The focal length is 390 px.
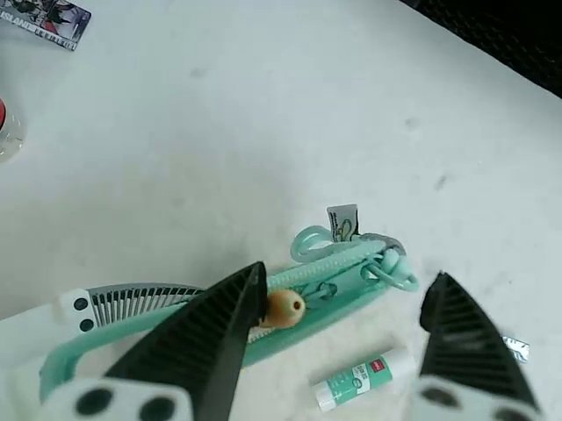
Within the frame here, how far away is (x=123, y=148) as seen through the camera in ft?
1.21

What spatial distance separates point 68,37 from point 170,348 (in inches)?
16.32

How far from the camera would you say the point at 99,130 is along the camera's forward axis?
372mm

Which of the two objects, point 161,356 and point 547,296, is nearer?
point 161,356

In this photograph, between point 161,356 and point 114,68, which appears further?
point 114,68

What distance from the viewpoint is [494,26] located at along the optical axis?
0.43 m

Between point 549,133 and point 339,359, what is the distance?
0.969 feet

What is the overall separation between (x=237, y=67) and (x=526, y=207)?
305 mm

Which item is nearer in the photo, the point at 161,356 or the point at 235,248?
the point at 161,356

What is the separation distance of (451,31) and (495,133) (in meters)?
0.12

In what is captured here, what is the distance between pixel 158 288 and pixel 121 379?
13.2 cm

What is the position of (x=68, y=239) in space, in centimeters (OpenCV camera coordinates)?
(-19.0, 2.5, 34.4)

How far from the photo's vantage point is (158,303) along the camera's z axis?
20.4 cm

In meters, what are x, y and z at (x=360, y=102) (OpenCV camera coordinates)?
(0.070, -0.107, 0.389)

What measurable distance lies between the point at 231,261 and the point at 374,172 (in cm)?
15.5

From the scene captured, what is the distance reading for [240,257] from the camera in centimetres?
34.5

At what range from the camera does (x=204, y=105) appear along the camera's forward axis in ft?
1.25

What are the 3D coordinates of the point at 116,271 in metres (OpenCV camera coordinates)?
(-0.147, 0.052, 0.338)

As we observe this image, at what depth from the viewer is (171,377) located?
8.3 cm

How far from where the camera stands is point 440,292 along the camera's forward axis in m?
0.11

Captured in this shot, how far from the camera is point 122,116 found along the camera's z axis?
0.38 m
